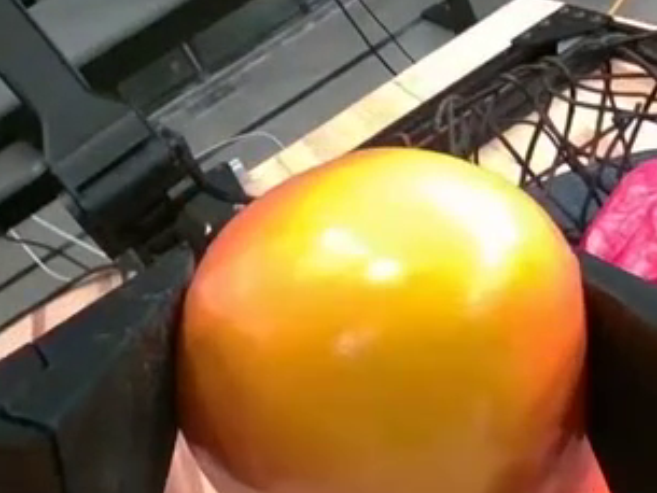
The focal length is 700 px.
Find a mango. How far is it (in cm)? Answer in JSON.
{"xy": [380, 336], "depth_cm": 7.7}
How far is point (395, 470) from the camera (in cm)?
7.7
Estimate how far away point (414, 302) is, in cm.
7.8
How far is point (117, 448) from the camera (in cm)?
7.3
